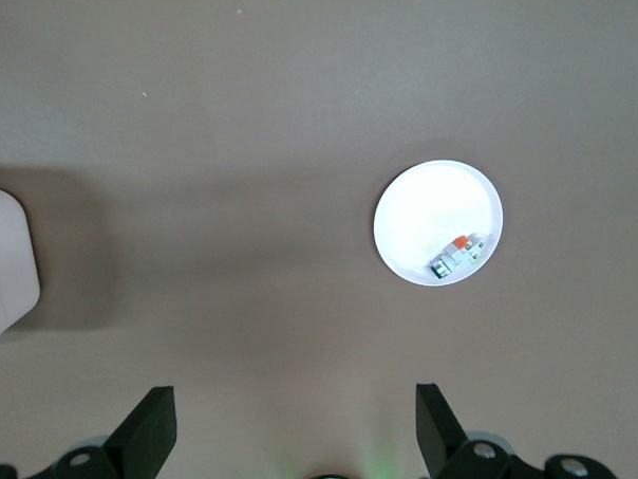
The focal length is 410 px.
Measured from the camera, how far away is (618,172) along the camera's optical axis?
577mm

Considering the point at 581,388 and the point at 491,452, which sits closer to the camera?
the point at 491,452

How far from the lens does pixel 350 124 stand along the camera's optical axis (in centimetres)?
56.5

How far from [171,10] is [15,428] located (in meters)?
0.73

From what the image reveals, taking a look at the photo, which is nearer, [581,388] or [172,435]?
[172,435]

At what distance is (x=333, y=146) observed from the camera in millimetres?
573

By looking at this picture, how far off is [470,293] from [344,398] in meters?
0.27

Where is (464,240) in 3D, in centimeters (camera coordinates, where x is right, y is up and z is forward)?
(21.1, -0.2, 59.1)

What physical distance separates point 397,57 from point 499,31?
13.5cm

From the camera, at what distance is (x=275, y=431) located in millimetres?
701

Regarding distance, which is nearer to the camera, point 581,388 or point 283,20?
point 283,20

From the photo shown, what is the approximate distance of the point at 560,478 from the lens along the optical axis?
9.1 centimetres

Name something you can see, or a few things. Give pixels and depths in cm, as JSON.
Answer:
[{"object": "box", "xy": [4, 263], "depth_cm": 53.4}]

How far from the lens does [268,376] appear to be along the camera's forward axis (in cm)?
67.2

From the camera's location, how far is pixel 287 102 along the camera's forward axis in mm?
558

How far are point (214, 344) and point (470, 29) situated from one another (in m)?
0.59

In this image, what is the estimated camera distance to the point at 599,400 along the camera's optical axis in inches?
26.74

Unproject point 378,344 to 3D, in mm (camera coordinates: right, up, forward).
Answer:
(96, -168, 654)
